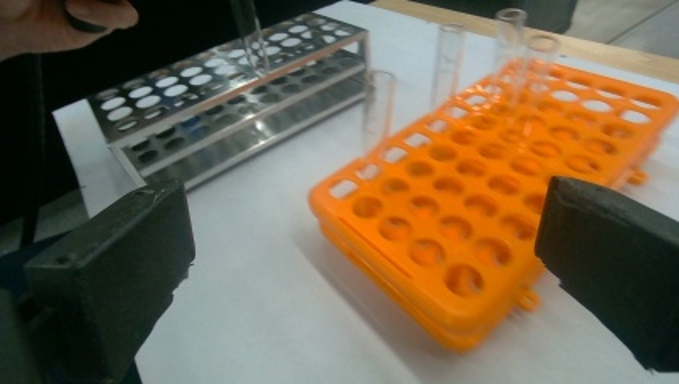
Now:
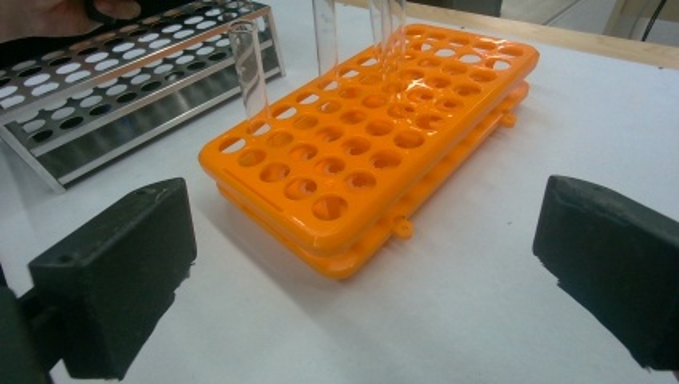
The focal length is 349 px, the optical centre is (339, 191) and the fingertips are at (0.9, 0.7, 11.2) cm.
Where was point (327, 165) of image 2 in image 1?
[455, 228]
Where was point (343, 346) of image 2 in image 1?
out of view
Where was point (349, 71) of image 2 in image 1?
[456, 109]
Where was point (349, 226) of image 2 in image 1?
[488, 307]
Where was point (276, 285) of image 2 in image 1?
[384, 343]
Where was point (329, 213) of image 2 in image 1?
[456, 283]
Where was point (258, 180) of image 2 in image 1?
[378, 235]
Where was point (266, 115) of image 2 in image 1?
[373, 156]
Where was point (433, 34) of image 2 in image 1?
[547, 71]
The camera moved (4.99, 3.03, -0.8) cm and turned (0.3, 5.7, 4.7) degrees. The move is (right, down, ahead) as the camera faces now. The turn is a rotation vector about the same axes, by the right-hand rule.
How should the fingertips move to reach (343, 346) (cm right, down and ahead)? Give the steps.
Same point in image 1: out of view, so can't triangulate
Depth: about 17.5 cm
Right of the camera = (x - centre x) * depth / focal length = (343 - 339) * 17.5 / 349 = 0.2 cm
Down from the camera = (y - centre y) * depth / focal length = (346 - 191) * 17.5 / 349 = 7.8 cm
Offset = (right, down, depth) - fingertips = (0.2, 7.8, 17.5) - (0.9, 0.7, 11.2) = (-0.7, 7.1, 6.3) cm
Would closing now pinch that exact spot? no
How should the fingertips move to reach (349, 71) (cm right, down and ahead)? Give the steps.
Same point in image 1: (456, 109)
Lens distortion: small
Without the rotation = (456, 109) rotated by (-0.3, -5.7, -4.7) degrees = (412, 105)
Parallax in x = 412 - 349 = 63 px
Pixels from centre = 412 - 339 = 73 px
Depth = (focal length * move right - pixels from centre * move ahead) / parallax = (349 * 4.99 - 73 * (-0.8)) / 63 = (1741.51 - (-58.4)) / 63 = 1799.91 / 63 = 28.6 cm
Right of the camera = (x - centre x) * depth / focal length = (349 - 339) * 28.6 / 349 = 0.8 cm
Down from the camera = (y - centre y) * depth / focal length = (71 - 191) * 28.6 / 349 = -9.8 cm
Offset = (right, down, depth) - fingertips = (0.8, -9.8, 28.6) - (0.9, 0.7, 11.2) = (-0.1, -10.5, 17.4) cm
Would closing now pinch that exact spot? no
